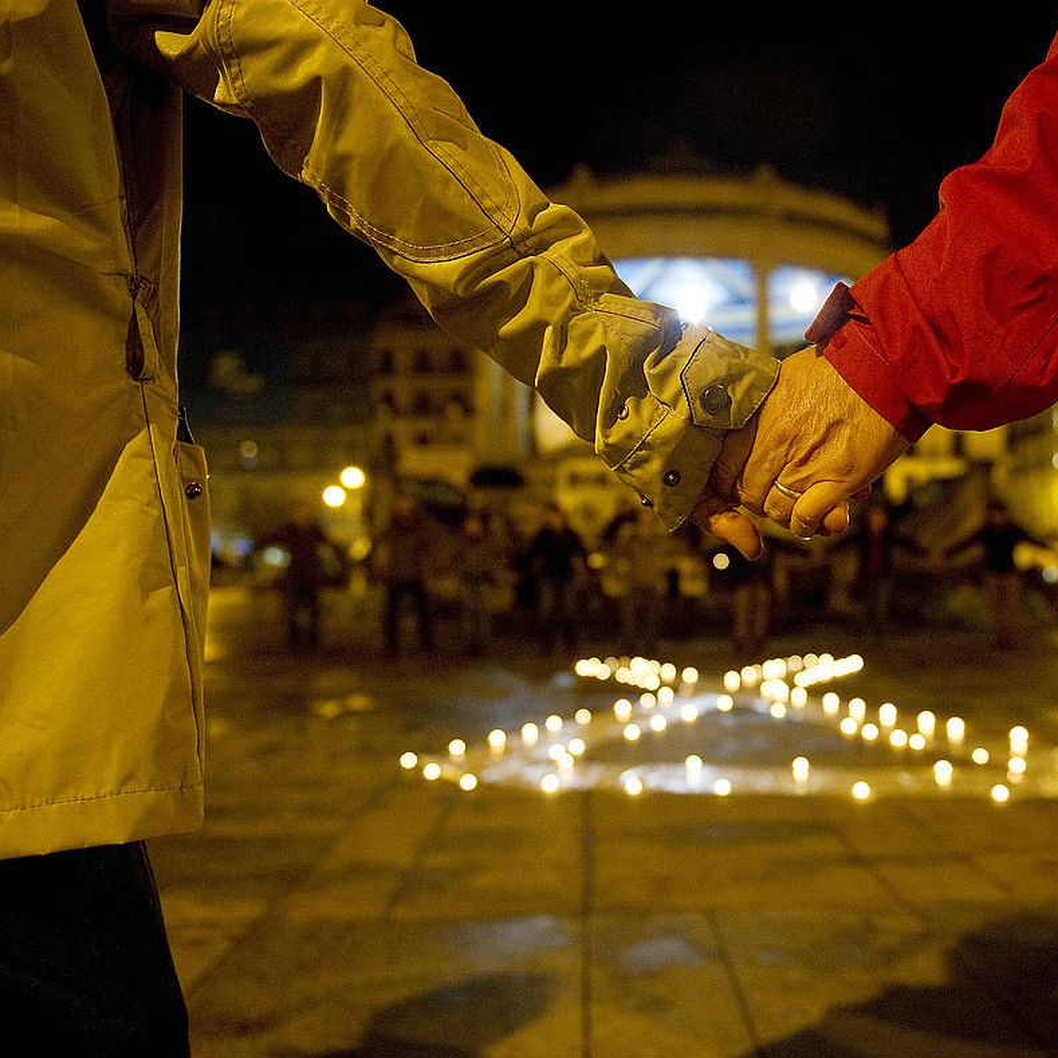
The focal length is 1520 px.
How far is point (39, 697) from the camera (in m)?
1.013
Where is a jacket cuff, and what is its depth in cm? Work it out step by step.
Pixel: (696, 420)
Edge pixels: (651, 507), (736, 345)
Apparent size = sqrt((736 - 651)^2 + (507 - 345)^2) = 183 px
Physical size ≈ 12.9 cm
Distance = focal length * physical size / apparent size = 1520 * 12.9 / 183 = 107.1 cm
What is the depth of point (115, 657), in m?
1.024
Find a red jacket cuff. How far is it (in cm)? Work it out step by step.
Pixel: (864, 362)
Edge pixels: (824, 306), (917, 440)
Apparent size = sqrt((917 - 824)^2 + (440 - 306)^2) = 163 px
Physical size ≈ 11.1 cm
Distance = focal length * physical size / apparent size = 1520 * 11.1 / 163 = 103.5 cm
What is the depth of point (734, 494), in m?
1.087
